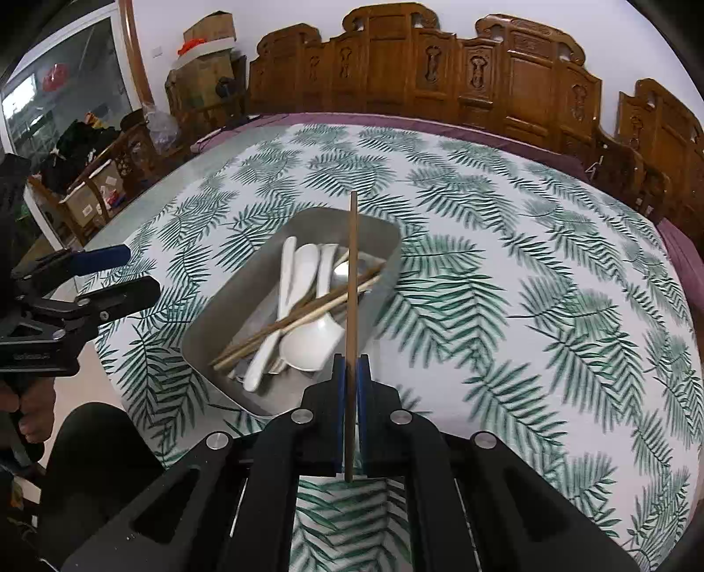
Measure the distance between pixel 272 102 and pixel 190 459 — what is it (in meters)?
1.99

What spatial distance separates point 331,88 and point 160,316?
1.51 metres

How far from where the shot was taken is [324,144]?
0.58 meters

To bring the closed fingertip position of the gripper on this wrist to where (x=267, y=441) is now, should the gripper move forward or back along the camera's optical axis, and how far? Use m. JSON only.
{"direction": "back", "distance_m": 0.063}

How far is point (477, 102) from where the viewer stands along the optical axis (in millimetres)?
891

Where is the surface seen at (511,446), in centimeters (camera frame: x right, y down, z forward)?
(12.7, 11.8, 16.3)

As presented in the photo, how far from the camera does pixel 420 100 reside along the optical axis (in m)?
1.02

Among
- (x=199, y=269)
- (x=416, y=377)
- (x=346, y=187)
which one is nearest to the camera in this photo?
(x=416, y=377)

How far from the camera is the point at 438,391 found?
0.667 feet

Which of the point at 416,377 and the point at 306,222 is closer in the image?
the point at 416,377

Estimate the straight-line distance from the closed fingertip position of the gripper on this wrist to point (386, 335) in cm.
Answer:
11.6

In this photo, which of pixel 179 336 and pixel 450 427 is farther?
pixel 179 336

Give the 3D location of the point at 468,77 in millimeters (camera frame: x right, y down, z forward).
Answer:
(538, -996, 840)

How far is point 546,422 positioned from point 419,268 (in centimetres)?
20.6

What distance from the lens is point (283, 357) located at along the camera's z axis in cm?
20.4

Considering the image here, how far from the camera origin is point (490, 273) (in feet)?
0.91

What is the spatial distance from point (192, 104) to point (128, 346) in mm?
1884

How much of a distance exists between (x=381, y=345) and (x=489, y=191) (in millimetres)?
341

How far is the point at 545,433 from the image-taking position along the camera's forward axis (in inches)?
6.36

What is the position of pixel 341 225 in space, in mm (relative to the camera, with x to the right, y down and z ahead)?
(-10, -79, 293)

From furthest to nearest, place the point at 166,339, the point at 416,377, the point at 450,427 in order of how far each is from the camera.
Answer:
1. the point at 166,339
2. the point at 416,377
3. the point at 450,427

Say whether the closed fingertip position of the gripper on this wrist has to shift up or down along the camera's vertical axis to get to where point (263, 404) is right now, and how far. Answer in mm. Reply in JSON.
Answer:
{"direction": "down", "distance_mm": 54}

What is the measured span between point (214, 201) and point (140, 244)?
17.6cm

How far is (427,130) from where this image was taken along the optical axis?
931 millimetres

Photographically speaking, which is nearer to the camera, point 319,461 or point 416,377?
point 319,461

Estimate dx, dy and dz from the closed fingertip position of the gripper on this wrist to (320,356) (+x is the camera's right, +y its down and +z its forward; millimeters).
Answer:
(-25, 12, 85)

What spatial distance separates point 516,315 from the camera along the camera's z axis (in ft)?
0.78
